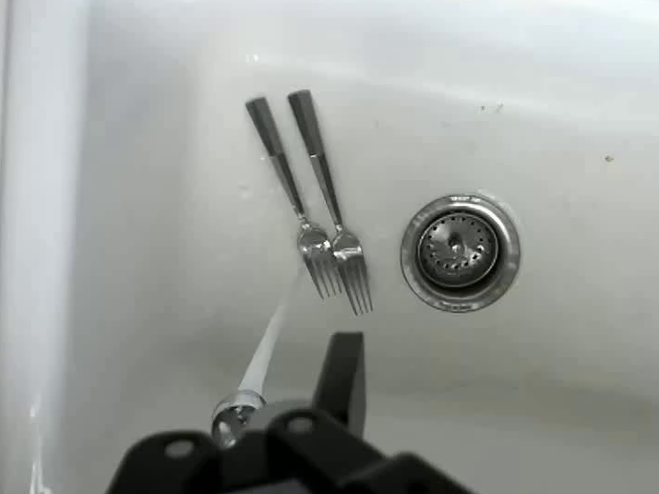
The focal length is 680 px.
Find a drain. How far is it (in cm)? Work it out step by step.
Position in the image: (458, 251)
Endpoints: (401, 253), (520, 253)
Span in pixels = 520 - 401 = 119 px
Physical span ≈ 11.4 cm
Distance from the camera = focal length × physical span / span in pixels = 680 × 11.4 / 119 = 65.1 cm
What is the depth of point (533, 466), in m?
0.669
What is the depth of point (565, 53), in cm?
58.0
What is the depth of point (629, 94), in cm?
60.2
